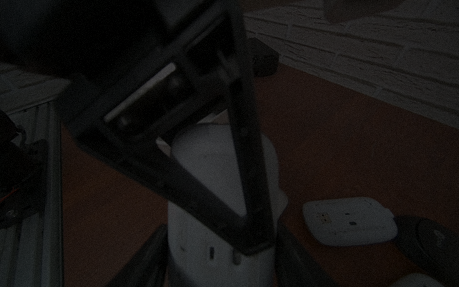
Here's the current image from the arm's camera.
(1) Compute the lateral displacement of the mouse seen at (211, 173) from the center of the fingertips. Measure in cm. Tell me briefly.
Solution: From here, 0.5 cm to the left.
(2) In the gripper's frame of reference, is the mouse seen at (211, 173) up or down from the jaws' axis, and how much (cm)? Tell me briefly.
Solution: Approximately 4.6 cm up.
